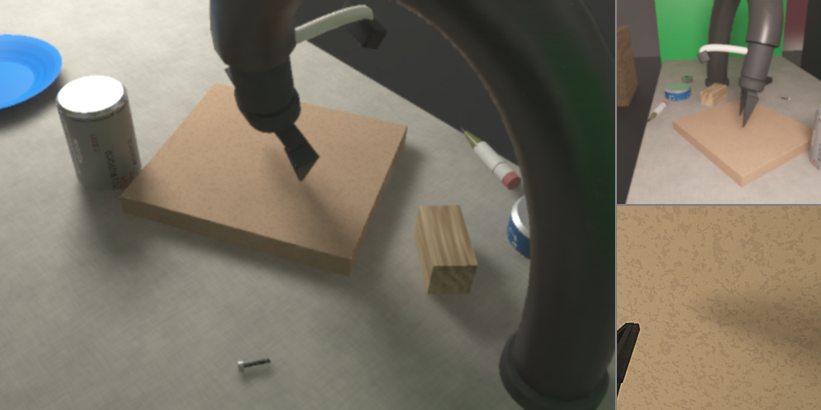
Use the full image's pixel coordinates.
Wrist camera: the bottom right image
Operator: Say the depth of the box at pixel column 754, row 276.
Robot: ~156 millimetres
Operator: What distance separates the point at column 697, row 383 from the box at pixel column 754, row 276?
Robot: ~77 millimetres
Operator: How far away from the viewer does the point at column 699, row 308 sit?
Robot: ~171 millimetres
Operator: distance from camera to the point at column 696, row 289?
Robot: ~167 millimetres
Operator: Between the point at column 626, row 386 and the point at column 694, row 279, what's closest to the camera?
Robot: the point at column 694, row 279
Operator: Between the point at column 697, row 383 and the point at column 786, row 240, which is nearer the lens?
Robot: the point at column 786, row 240
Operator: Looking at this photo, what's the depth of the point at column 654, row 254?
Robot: ~164 millimetres
